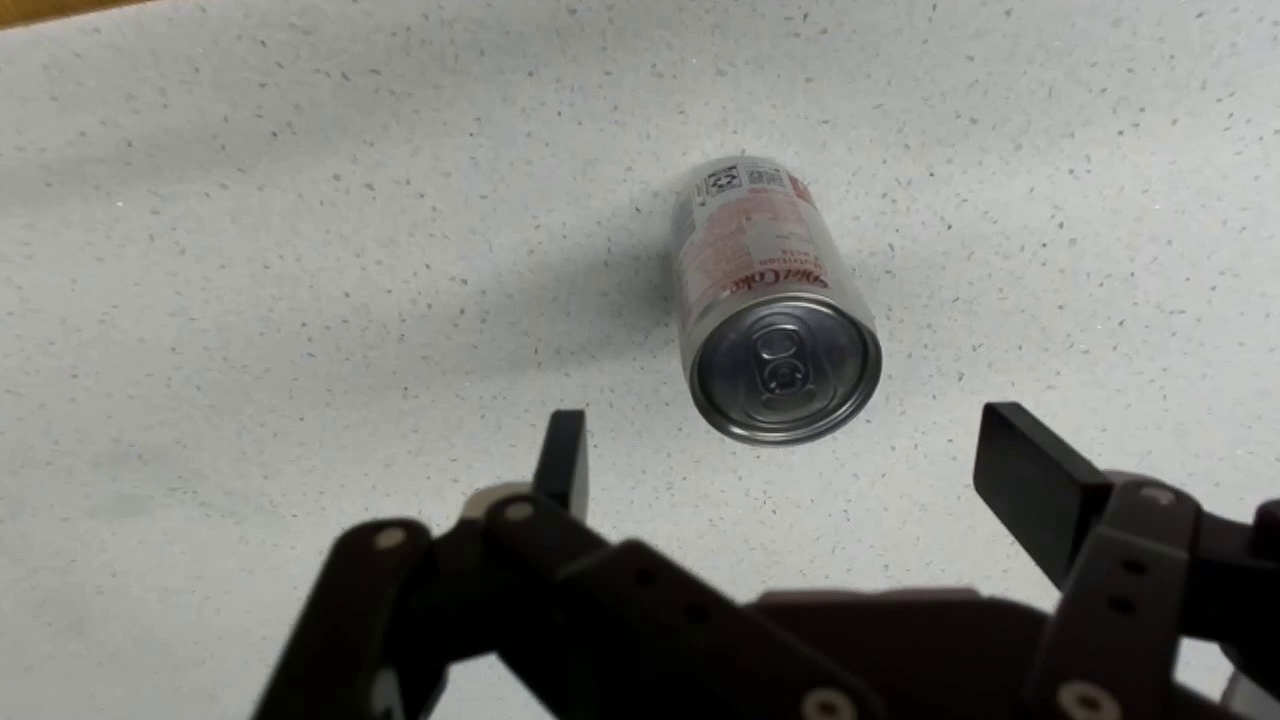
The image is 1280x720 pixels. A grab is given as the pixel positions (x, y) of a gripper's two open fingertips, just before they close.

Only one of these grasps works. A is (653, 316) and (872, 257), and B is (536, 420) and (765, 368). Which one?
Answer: A

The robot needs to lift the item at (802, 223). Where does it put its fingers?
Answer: [[651, 350], [889, 280]]

